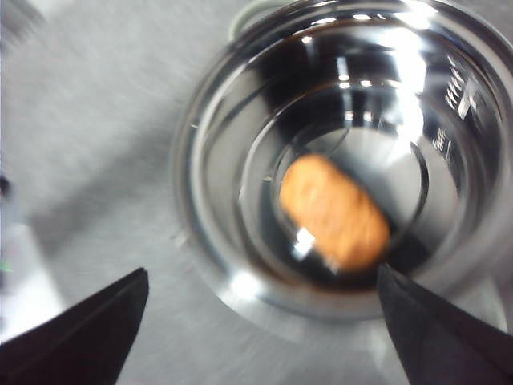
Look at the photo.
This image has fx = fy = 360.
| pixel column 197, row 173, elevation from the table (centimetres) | 12 |
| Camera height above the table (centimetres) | 35 |
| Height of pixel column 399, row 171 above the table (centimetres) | 4 |
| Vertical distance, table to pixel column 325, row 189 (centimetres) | 10 |
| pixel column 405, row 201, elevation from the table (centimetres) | 4 |
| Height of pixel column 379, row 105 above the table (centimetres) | 7 |
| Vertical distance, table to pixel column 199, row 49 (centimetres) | 0 |
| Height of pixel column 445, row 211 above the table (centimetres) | 6 |
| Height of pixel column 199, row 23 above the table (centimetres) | 0 |
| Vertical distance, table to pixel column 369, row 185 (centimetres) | 4 |
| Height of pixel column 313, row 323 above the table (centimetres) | 14 |
